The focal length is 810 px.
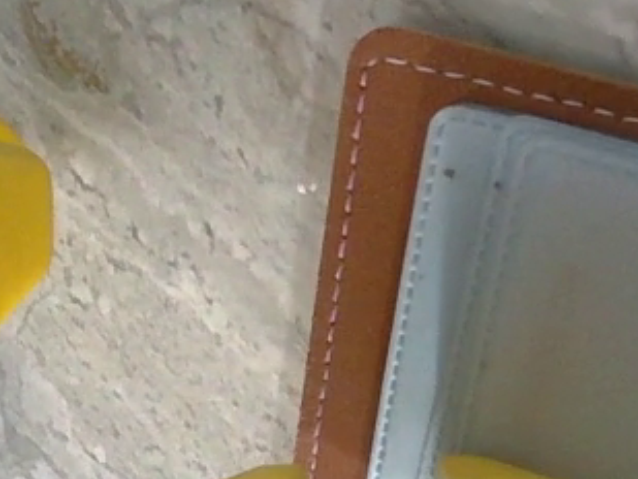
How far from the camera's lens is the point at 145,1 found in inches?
4.15

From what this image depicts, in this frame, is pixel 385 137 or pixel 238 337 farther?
pixel 238 337

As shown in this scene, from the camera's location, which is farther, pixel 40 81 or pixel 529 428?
pixel 40 81

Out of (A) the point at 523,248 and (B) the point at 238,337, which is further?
(B) the point at 238,337

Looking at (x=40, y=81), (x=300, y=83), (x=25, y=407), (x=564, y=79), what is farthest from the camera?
(x=25, y=407)

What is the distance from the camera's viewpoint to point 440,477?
89 millimetres

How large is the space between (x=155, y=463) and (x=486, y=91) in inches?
3.45

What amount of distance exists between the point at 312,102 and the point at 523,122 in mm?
29

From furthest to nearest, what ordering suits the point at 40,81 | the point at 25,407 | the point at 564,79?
1. the point at 25,407
2. the point at 40,81
3. the point at 564,79

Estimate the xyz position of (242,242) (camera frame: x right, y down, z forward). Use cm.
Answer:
(-1.0, 0.0, 11.1)

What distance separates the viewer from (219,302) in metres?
0.117

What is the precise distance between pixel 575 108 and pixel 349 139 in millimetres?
26

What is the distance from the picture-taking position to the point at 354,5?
0.091 m

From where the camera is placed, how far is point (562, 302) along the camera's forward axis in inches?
3.26

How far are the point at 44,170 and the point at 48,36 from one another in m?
0.030

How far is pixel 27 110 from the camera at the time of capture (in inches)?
4.86

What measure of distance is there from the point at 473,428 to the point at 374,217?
27 mm

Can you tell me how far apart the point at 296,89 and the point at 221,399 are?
0.166ft

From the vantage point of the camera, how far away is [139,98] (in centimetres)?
11.2

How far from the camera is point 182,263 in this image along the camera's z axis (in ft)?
0.387

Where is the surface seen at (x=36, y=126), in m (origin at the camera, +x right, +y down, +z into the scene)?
(-0.043, -0.017, 0.124)

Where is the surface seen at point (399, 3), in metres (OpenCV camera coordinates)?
(0.009, -0.026, 0.088)

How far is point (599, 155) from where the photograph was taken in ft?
0.251
